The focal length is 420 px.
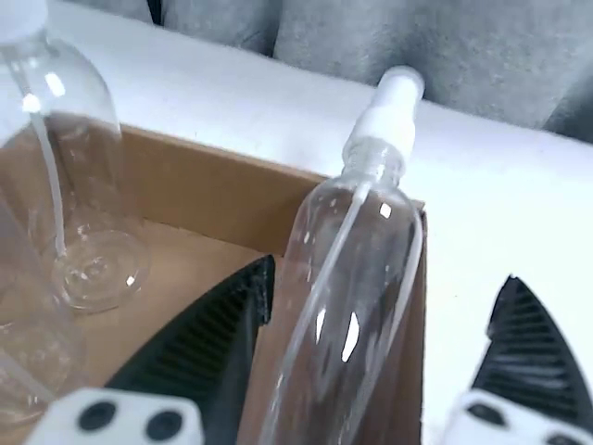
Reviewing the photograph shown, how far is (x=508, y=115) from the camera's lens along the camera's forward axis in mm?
314

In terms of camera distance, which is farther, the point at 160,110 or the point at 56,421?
the point at 160,110

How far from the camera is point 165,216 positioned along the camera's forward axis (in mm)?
213

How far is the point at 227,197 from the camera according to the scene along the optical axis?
193mm

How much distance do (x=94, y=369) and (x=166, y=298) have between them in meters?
0.039

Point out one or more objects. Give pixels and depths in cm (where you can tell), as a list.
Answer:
- clear bottle [358,233]
- cardboard box [205,200]: 19.7 cm

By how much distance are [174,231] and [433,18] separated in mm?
220

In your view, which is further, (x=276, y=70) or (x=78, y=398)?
(x=276, y=70)

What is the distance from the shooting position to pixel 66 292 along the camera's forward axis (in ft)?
0.608

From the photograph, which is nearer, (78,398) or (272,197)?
(78,398)

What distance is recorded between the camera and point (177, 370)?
0.087 m

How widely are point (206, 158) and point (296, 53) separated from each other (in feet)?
0.604

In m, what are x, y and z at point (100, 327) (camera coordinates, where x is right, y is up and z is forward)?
(-0.087, -0.045, 0.178)

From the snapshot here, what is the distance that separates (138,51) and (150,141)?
198 mm

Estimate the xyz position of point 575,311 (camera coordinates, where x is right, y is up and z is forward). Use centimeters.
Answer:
(14.1, -4.6, 21.8)

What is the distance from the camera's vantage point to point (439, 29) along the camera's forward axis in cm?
28.6

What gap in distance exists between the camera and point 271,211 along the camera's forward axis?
7.59 inches

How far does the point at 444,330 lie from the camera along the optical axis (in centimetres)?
19.8
